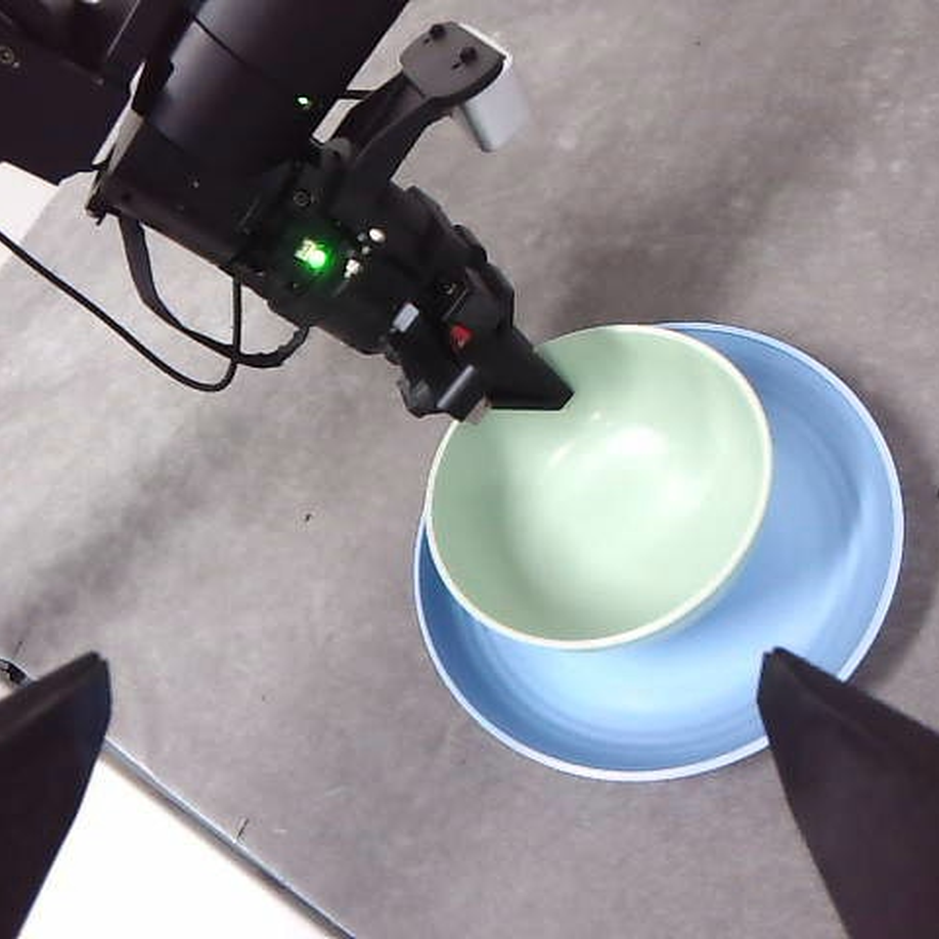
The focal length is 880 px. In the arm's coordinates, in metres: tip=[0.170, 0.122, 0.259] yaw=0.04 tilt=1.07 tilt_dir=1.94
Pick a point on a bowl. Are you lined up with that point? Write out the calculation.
Bowl: at (605, 491)
Where the gripper would land, going straight down: (794, 919)
Offset right in the image ≈ -0.038 m
Offset up in the image ≈ 0.168 m
Image right, in the arm's axes = (cos(yaw), sin(yaw)) = (cos(0.04), sin(0.04)) = (0.999, 0.040)
Image up, in the arm's axes = (-sin(yaw), cos(yaw)) = (-0.040, 0.999)
Move = offset right * image right + offset up * image up = -0.038 * (0.999, 0.040) + 0.168 * (-0.040, 0.999) = (-0.045, 0.166) m
Goal = tip + move = (0.170, 0.122) + (-0.045, 0.166) = (0.125, 0.288) m
Length of the move = sqrt((-0.045)^2 + 0.166^2) = 0.172 m
Lined up (within 0.02 m)? 0.172 >= 0.02, so no
